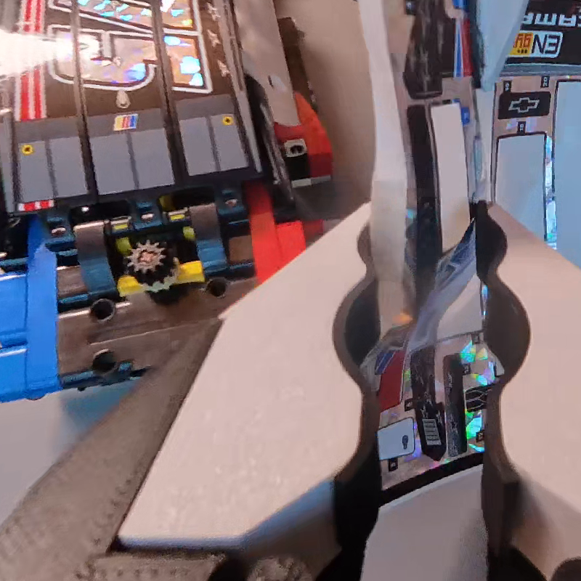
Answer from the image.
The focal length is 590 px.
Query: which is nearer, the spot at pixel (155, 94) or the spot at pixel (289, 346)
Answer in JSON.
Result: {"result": "spot at pixel (289, 346)"}
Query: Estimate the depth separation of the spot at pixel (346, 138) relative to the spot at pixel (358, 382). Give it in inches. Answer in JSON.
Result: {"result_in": 7.0}
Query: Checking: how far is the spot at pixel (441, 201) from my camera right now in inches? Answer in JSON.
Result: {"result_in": 4.6}
